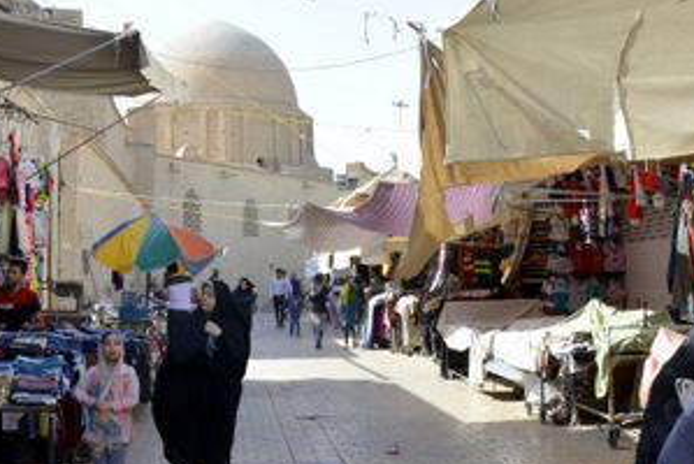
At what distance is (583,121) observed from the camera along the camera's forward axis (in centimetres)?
526

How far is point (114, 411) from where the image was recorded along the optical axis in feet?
22.1

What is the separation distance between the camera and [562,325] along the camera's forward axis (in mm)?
11281

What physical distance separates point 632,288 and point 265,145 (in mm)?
38296

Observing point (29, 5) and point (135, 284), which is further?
point (135, 284)

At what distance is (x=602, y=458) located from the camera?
9.34 m

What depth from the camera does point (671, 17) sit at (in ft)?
15.6

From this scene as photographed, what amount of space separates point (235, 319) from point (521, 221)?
842cm

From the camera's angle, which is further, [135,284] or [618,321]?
[135,284]

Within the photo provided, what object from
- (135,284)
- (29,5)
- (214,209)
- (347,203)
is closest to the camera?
(29,5)

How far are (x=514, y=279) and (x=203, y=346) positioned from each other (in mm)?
8769

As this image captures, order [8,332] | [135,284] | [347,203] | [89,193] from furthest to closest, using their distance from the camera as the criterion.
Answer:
[135,284], [89,193], [347,203], [8,332]

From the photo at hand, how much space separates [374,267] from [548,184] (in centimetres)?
1388

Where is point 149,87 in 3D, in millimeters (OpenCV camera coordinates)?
(-1797, -1321, 9397)

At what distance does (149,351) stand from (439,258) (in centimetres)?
629

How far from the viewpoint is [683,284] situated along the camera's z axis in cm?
1002

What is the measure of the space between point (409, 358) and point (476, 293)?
4524 millimetres

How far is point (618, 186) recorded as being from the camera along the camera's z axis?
11.9 meters

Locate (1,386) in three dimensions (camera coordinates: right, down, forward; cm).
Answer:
(-224, 100, 667)

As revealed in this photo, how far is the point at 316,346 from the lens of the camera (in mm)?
22998

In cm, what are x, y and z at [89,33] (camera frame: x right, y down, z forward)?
(-212, -163, 845)

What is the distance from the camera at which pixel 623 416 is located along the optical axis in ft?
31.6

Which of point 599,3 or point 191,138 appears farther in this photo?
point 191,138
